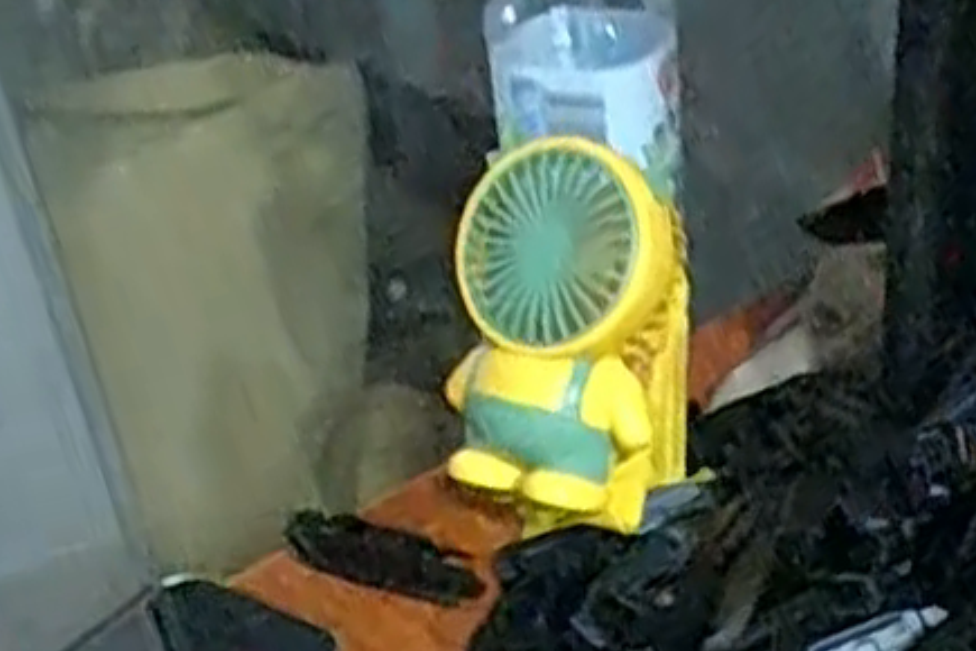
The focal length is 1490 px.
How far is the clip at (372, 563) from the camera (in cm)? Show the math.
Opposite edges: (284, 529), (485, 589)
Actual span ~ 7.3 cm
Apparent span = sqrt((485 - 284)**2 + (589 - 529)**2) = 210 px
Depth = focal length * actual span / apparent span = 1490 * 7.3 / 210 = 51.8 cm
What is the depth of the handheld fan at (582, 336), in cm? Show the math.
Opposite edges: (566, 136), (566, 525)
Actual span ~ 12.4 cm
Apparent span = 525 - 136 = 389 px
Depth = focal length * actual span / apparent span = 1490 * 12.4 / 389 = 47.5 cm
